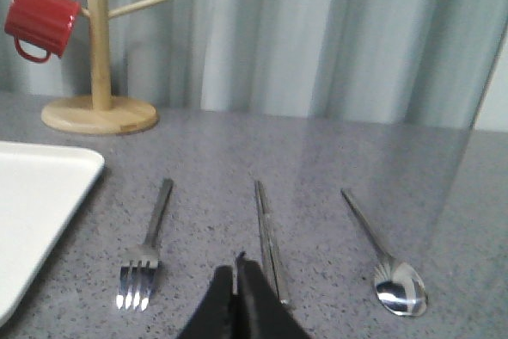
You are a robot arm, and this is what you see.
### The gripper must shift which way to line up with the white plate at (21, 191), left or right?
left

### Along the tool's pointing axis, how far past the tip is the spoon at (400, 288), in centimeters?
15.9

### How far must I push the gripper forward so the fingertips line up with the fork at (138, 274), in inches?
5.9

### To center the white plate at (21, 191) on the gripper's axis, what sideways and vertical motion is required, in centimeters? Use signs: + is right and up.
[-18.9, -7.1]

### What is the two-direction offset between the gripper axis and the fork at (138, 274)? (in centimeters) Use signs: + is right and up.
[-6.6, -9.1]

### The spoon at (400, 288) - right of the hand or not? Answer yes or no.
Yes.

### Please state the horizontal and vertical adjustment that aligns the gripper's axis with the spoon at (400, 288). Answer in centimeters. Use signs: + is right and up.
[11.6, -10.8]

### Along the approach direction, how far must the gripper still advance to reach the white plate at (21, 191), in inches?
9.8

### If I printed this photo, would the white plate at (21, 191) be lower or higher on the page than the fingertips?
Higher.

